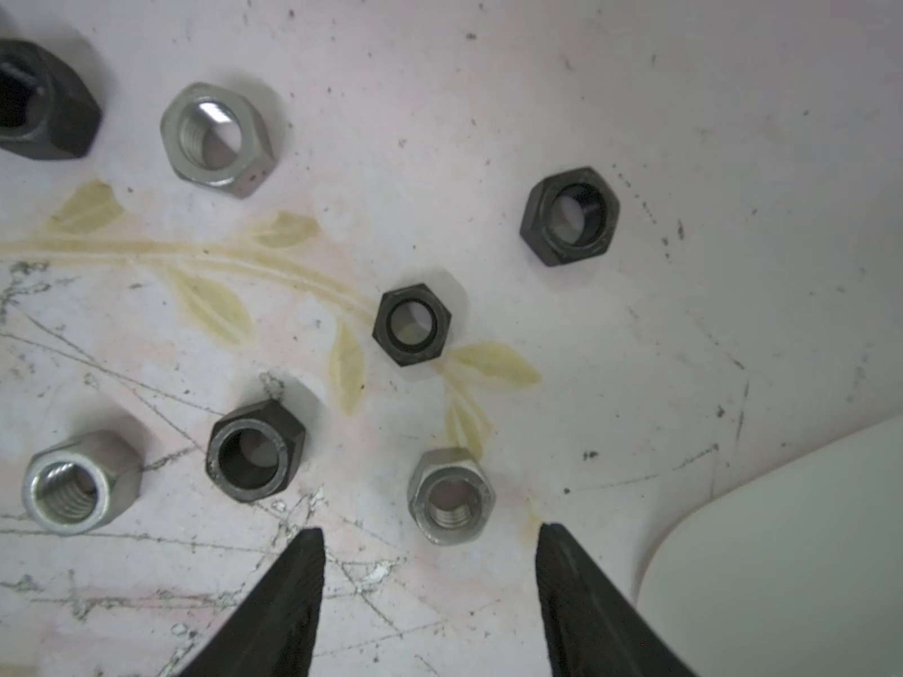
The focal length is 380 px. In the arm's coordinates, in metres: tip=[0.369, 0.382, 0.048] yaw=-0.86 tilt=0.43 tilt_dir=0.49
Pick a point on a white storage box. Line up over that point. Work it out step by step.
White storage box: pixel (829, 527)
Spot straight below the gripper: (423, 513)
Offset right in the image ≈ 0.142 m
Offset up in the image ≈ -0.013 m
Image right, in the arm's axes = (cos(yaw), sin(yaw)) = (cos(-0.86), sin(-0.86)) = (0.652, -0.758)
Image up, in the arm's axes = (-sin(yaw), cos(yaw)) = (0.758, 0.652)
Move = offset right × image right + offset up × image up = 0.142 × (0.652, -0.758) + (-0.013) × (0.758, 0.652) = (0.083, -0.116) m
New position = tip + move = (0.369, 0.382) + (0.083, -0.116) = (0.452, 0.266) m
Length of the move = √(0.083² + (-0.116)²) = 0.143 m
Lined up before moving (within 0.02 m)? 0.143 ≥ 0.02, so no
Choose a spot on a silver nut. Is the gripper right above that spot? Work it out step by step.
Silver nut: pixel (451, 495)
Spot straight below the gripper: (423, 513)
Offset right in the image ≈ 0.010 m
Offset up in the image ≈ 0.001 m
Image right, in the arm's axes = (cos(yaw), sin(yaw)) = (cos(-0.86), sin(-0.86)) = (0.652, -0.758)
Image up, in the arm's axes = (-sin(yaw), cos(yaw)) = (0.758, 0.652)
Move = offset right × image right + offset up × image up = 0.010 × (0.652, -0.758) + 0.001 × (0.758, 0.652) = (0.007, -0.007) m
New position = tip + move = (0.369, 0.382) + (0.007, -0.007) = (0.376, 0.375) m
Length of the move = √(0.007² + (-0.007)²) = 0.010 m
Lined up (within 0.02 m)? 0.010 < 0.02, so yes
